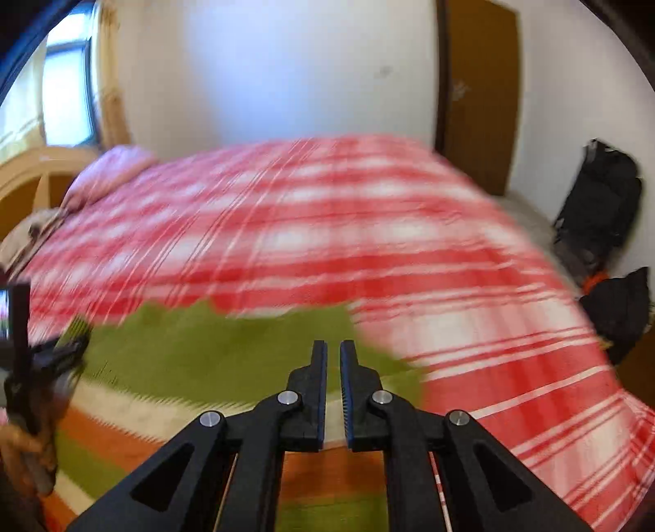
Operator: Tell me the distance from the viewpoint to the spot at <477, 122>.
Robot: 1.473 metres
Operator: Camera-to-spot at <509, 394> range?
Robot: 0.145 metres
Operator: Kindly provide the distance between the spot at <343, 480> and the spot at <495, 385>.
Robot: 0.132 metres
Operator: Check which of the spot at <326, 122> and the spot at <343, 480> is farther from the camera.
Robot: The spot at <326, 122>
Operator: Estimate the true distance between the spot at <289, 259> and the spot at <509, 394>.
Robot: 0.259 metres
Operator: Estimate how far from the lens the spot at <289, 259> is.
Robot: 0.286 metres
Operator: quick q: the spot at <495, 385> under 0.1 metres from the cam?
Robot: No
